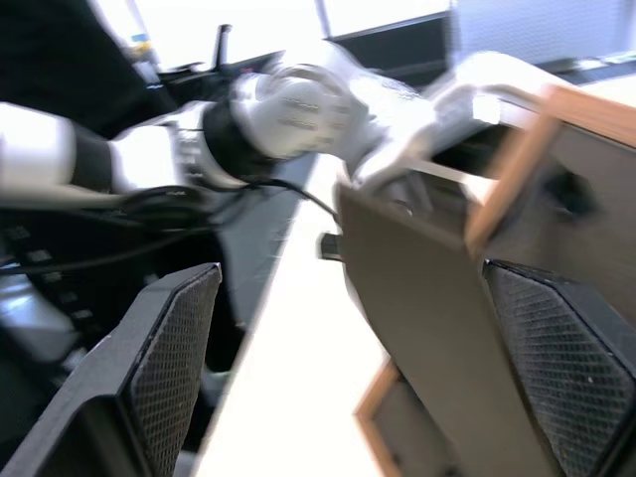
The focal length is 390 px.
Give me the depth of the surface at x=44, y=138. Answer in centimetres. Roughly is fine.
25cm
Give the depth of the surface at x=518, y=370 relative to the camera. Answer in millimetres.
88mm
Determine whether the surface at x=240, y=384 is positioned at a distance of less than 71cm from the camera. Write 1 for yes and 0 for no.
1
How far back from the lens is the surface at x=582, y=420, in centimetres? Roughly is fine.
7cm
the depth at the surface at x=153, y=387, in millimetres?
63mm
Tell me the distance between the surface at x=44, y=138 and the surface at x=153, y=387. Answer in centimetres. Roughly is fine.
25cm
